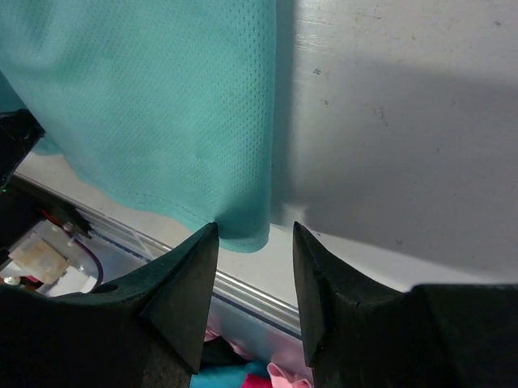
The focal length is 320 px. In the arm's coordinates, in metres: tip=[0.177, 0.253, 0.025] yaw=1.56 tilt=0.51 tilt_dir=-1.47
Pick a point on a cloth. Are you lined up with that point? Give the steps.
Cloth: at (151, 92)
Going straight down, the gripper lands at: (254, 231)
Gap right in the image ≈ -0.041 m
Gap up in the image ≈ 0.062 m
Image right, in the arm's axes = (cos(yaw), sin(yaw)) = (cos(1.56), sin(1.56)) = (0.011, 1.000)
Image up, in the arm's axes = (-sin(yaw), cos(yaw)) = (-1.000, 0.011)
Move = gap right × image right + gap up × image up = -0.041 × (0.011, 1.000) + 0.062 × (-1.000, 0.011) = (-0.062, -0.040) m
New position = tip + move = (0.177, 0.253) + (-0.062, -0.040) = (0.115, 0.213) m
Distance to move = √((-0.062)² + (-0.040)²) = 0.074 m
Lined up (within 0.02 m)? 0.074 ≥ 0.02, so no
